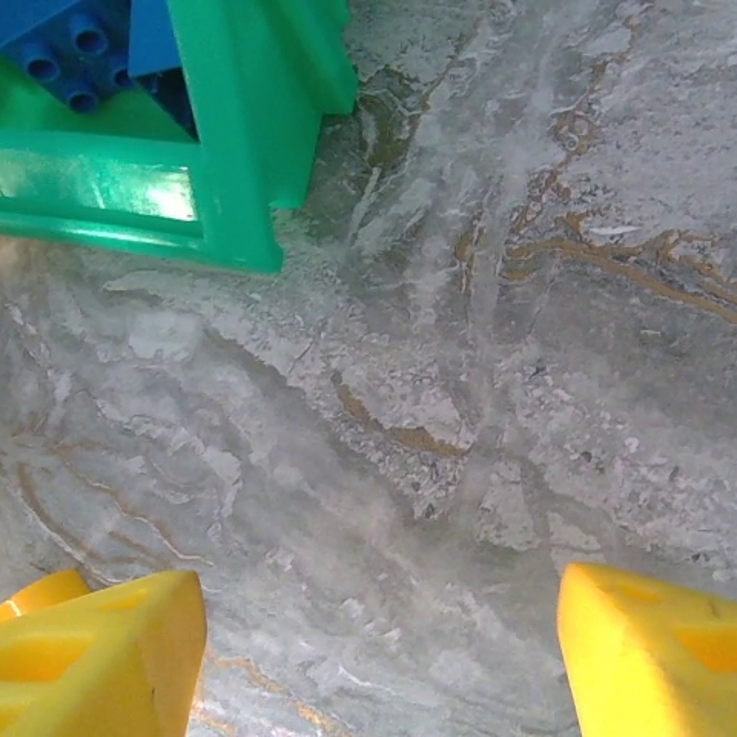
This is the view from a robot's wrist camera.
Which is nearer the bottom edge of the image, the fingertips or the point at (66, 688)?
the point at (66, 688)
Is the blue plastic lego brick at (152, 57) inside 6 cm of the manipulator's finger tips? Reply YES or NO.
NO
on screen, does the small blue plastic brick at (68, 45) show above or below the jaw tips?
above
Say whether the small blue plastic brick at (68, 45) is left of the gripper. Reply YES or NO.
YES
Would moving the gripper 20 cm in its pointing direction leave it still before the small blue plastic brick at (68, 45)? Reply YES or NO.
NO
